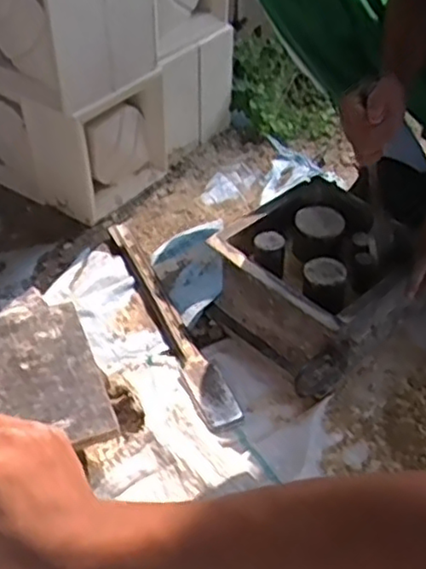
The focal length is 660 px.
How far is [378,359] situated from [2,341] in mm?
522

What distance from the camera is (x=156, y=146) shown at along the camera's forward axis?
1.185 m

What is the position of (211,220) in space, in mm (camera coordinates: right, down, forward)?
(0, -107, 1140)

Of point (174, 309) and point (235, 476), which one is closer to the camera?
point (235, 476)

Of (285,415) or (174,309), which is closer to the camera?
(285,415)

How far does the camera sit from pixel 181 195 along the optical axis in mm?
1201

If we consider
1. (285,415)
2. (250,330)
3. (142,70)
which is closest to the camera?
(285,415)

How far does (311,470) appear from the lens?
80.3 cm

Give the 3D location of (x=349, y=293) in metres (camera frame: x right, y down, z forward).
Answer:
(0.199, 0.013, 0.948)

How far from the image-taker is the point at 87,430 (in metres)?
0.768

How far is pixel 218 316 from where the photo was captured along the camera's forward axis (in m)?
0.987

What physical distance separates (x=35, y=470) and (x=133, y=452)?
0.418m

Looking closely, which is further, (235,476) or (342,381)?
(342,381)

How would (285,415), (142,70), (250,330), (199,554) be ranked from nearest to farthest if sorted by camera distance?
(199,554), (285,415), (250,330), (142,70)

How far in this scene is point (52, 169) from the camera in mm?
1084

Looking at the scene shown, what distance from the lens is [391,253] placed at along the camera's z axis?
94.0 cm

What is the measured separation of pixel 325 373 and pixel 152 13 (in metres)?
0.608

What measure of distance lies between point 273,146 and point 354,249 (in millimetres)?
430

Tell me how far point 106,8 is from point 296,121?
508 millimetres

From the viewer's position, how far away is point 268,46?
1.362 metres

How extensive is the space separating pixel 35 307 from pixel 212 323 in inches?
9.88

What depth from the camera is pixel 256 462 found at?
2.665 ft

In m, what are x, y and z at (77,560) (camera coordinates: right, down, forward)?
(-0.077, 0.159, 0.379)
